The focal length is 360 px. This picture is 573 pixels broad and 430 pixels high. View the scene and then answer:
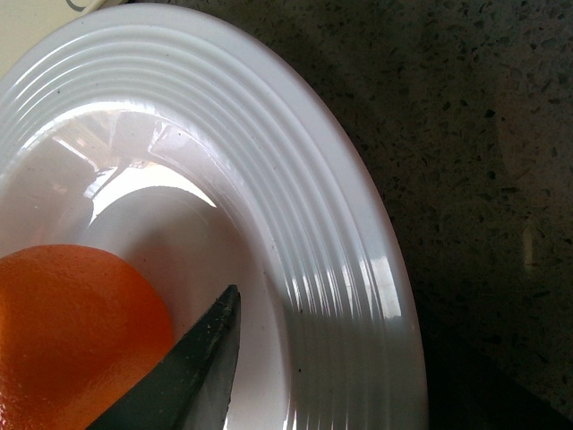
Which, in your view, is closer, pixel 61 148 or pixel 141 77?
pixel 141 77

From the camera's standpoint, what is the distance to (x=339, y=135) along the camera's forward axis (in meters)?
0.077

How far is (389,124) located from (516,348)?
0.212 feet

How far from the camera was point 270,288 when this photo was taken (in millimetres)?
97

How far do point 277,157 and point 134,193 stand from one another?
3.00 inches

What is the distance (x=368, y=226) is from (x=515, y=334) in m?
0.048

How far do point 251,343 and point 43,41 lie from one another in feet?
0.407

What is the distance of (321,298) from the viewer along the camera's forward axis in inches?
3.23

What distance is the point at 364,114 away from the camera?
0.333 ft

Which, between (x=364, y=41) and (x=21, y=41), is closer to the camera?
(x=364, y=41)

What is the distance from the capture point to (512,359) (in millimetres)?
85

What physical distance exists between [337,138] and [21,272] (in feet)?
0.303

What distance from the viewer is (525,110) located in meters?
0.085

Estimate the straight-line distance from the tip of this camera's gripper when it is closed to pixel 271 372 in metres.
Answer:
0.026

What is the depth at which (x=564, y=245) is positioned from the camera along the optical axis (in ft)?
0.268

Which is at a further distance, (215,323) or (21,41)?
(21,41)

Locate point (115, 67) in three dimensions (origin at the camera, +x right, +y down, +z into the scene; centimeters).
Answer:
(-5.4, -4.7, 11.0)

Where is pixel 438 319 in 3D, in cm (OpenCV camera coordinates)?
(3.8, 2.5, 8.9)

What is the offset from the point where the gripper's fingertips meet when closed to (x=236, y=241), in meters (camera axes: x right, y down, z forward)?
(-0.023, -0.016, 0.010)

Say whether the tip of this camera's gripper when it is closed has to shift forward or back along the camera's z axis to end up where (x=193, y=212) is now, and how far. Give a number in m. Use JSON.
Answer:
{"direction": "forward", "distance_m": 0.023}

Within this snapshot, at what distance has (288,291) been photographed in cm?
8.8

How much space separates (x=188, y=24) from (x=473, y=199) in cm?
8.6

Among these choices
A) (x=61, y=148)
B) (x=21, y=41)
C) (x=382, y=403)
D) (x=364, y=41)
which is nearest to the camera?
(x=382, y=403)

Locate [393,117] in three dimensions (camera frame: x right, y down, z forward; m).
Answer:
(0.030, -0.028, 0.098)

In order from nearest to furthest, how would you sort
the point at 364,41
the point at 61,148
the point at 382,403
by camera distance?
the point at 382,403 < the point at 364,41 < the point at 61,148

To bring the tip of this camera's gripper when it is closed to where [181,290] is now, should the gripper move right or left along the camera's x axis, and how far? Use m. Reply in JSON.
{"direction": "left", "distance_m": 0.045}

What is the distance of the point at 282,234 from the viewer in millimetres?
86
